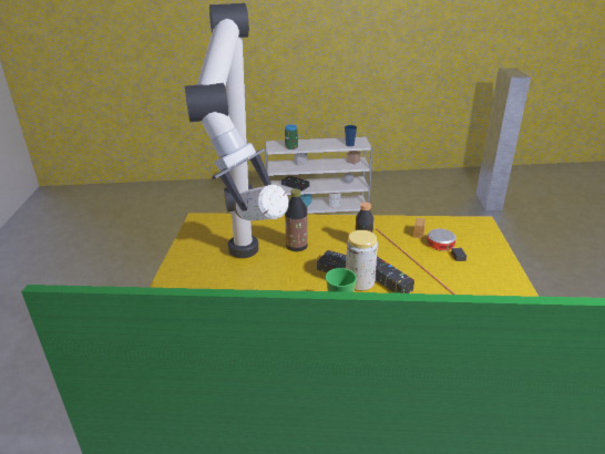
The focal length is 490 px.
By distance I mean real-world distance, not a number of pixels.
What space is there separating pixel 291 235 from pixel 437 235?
0.452m

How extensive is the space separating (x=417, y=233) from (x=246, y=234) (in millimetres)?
545

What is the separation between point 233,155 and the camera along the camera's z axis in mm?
1006

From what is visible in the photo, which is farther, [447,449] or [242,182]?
[242,182]

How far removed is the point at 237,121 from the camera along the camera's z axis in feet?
4.082

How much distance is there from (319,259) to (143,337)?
67.3 cm

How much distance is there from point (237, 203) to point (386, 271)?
521 mm

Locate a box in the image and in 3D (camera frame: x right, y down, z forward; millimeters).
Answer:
(392, 278), at (245, 140, 1334)

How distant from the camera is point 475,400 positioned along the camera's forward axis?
2.910ft

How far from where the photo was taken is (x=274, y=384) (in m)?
0.896

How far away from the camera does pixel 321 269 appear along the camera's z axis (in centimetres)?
142.9

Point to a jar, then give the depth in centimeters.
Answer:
(362, 257), 129.0 centimeters

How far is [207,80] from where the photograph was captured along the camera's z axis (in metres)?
0.993

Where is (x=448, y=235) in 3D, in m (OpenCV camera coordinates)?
(0.453, 0.026, 1.531)

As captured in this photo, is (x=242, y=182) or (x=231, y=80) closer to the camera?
(x=231, y=80)

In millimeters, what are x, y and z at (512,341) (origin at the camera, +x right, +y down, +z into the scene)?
(346, 189, 814)

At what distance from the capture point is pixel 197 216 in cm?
173.4

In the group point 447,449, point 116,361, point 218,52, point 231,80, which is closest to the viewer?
point 116,361

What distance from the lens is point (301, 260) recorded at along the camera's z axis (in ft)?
4.863
